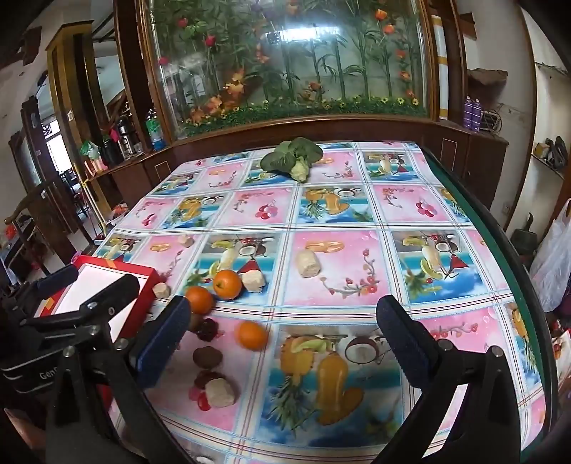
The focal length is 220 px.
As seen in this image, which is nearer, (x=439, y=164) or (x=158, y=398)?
(x=158, y=398)

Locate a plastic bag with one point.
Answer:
(552, 264)

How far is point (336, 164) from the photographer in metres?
0.500

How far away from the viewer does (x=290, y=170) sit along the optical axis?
1.498 ft

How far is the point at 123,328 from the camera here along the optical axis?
0.647 feet

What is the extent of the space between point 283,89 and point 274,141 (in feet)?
1.126

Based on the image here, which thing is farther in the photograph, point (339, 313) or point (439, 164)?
point (439, 164)

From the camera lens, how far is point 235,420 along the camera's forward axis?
0.463 feet

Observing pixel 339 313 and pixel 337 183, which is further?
pixel 337 183

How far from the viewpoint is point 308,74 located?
1.045m

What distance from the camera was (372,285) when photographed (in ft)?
0.784

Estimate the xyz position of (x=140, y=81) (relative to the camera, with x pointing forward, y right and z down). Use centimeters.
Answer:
(109.3, -109.0, -117.3)

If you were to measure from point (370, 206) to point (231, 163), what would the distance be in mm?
415

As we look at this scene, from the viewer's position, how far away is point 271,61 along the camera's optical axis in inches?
39.40

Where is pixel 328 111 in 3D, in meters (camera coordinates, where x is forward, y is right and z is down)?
(1.140, 0.272, -0.733)

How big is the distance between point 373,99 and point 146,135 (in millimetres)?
1600

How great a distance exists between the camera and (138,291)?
128 millimetres

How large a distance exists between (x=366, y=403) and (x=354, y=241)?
8.37 inches
